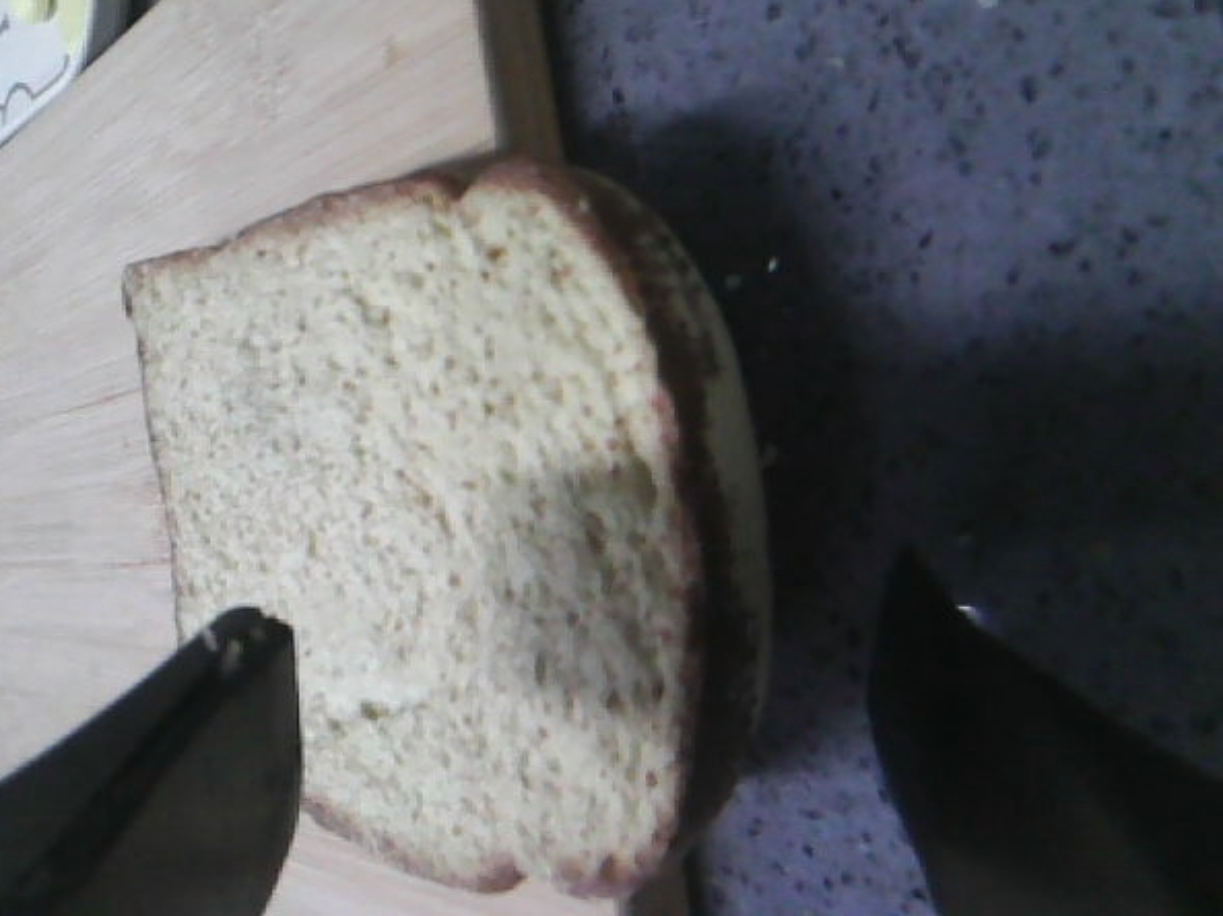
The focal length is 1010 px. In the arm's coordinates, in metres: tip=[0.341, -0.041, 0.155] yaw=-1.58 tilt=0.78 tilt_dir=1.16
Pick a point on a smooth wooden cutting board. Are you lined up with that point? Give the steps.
Smooth wooden cutting board: pixel (322, 58)
Going straight down, the gripper lands at: (668, 641)
Gap right in the picture ≈ -0.096 m
Gap up in the picture ≈ 0.092 m
Picture right, in the arm's axes = (cos(yaw), sin(yaw)) = (cos(-1.58), sin(-1.58)) = (-0.009, -1.000)
Picture up, in the arm's axes = (-sin(yaw), cos(yaw)) = (1.000, -0.009)
Move = gap right · picture right + gap up · picture up = -0.096 · (-0.009, -1.000) + 0.092 · (1.000, -0.009) = (0.093, 0.095) m
New position = tip + move = (0.341, -0.041) + (0.093, 0.095) = (0.434, 0.054) m
Length of the move = √(0.093² + 0.095²) = 0.133 m
Lined up (within 0.02 m)? 0.133 ≥ 0.02, so no
